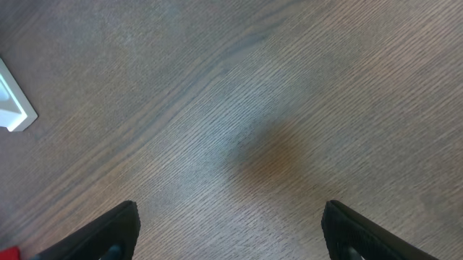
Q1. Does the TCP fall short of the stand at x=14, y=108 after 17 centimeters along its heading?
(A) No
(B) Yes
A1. (A) No

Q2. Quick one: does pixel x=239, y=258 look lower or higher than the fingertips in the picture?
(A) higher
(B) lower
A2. (B) lower

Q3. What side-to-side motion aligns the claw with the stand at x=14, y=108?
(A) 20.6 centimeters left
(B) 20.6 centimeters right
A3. (A) 20.6 centimeters left

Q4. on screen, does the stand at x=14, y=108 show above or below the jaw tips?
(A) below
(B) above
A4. (B) above

